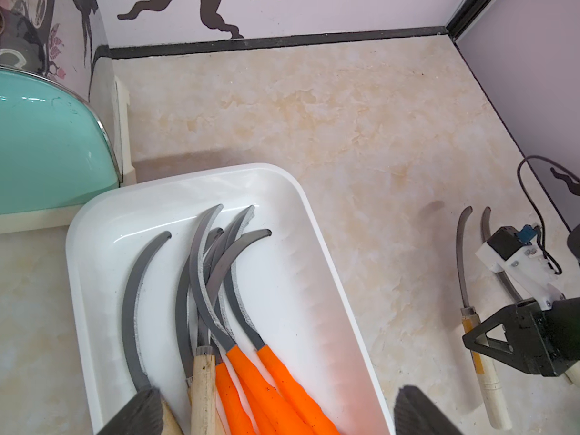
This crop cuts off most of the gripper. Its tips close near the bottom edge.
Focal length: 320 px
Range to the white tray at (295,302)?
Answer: roughly 0.399 meters
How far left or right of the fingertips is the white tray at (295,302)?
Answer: right 0.026 meters
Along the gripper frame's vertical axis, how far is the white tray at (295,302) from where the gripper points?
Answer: down 0.173 meters
